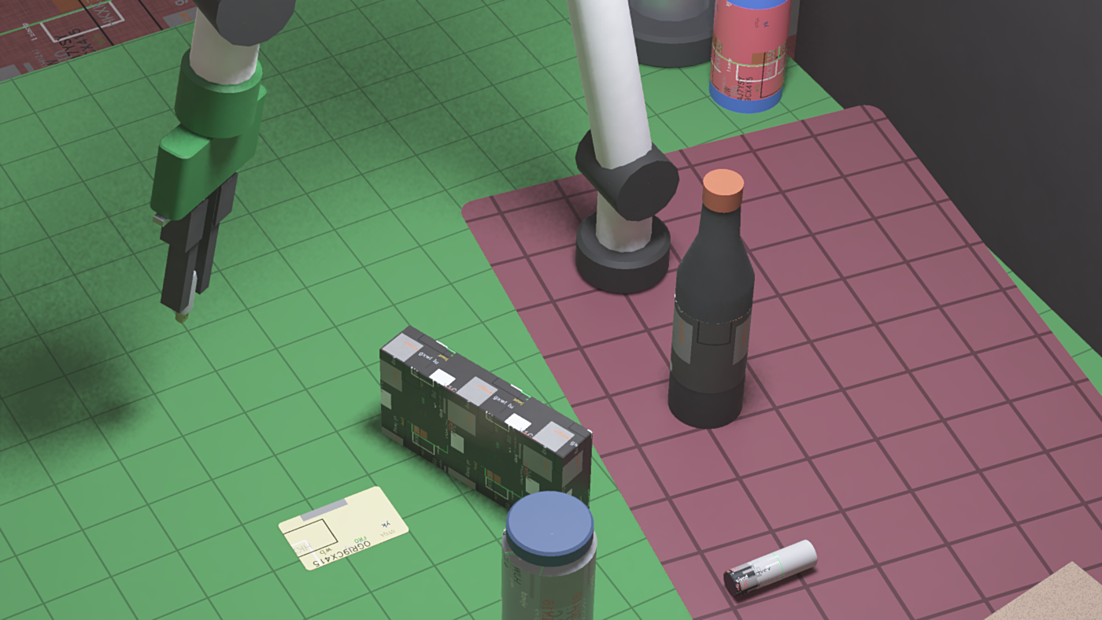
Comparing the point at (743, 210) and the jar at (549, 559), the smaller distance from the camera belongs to the jar at (549, 559).
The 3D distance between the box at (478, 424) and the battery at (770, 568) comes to 0.24 m.
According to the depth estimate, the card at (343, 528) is 2.08 m from the camera.
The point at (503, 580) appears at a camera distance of 1.92 m.
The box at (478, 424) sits 2.06 m from the camera.
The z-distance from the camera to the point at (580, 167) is 2.25 m.
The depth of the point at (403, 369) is 2.09 m.
